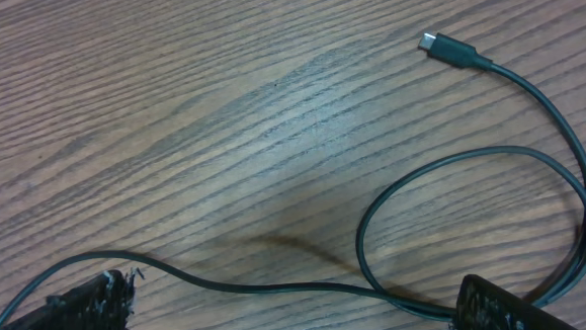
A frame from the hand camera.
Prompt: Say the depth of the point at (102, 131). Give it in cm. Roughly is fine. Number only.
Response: 20

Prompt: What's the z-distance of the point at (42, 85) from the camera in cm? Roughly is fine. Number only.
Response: 21

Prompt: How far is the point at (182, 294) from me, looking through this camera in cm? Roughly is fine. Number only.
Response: 19

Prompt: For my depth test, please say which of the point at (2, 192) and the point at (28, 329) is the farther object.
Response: point at (2, 192)

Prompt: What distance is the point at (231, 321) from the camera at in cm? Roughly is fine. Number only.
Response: 19

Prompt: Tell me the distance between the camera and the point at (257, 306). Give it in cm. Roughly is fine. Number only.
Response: 19

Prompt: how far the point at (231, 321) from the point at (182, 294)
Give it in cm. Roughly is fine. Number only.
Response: 3

